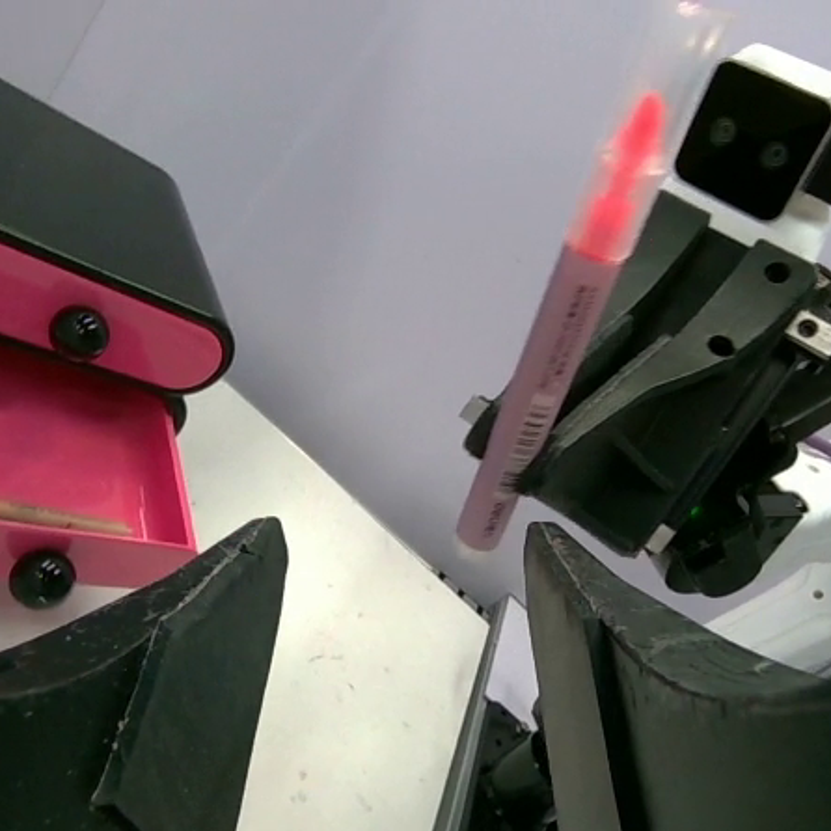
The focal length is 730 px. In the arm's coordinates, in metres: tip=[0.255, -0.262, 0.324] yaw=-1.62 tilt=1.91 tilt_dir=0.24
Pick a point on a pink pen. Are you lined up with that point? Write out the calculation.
Pink pen: pixel (600, 237)
Spot straight below the gripper: (401, 536)
Gap right in the image: about -0.012 m, ignoring height (the point only appears right of the landing spot because of the viewpoint)
Gap up in the image: about -0.004 m
Image right, in the arm's axes = (cos(yaw), sin(yaw)) = (cos(-1.62), sin(-1.62)) = (-0.049, -0.999)
Image up, in the arm's axes = (-sin(yaw), cos(yaw)) = (0.999, -0.049)
Move = gap right * image right + gap up * image up = -0.012 * (-0.049, -0.999) + (-0.004) * (0.999, -0.049) = (-0.003, 0.012) m
Target = tip + move = (0.255, -0.262) + (-0.003, 0.012) = (0.252, -0.250) m
Distance to move = sqrt((-0.003)^2 + 0.012^2) = 0.012 m
Lined up (within 0.02 m)? 0.012 < 0.02, so yes
